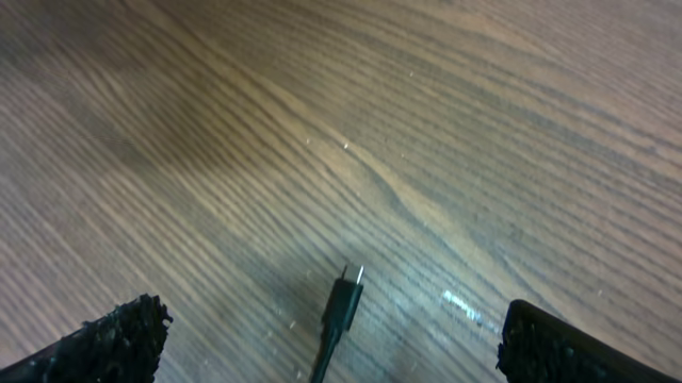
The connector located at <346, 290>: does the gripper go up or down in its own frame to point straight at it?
down
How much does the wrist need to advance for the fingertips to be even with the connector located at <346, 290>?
0.046 metres
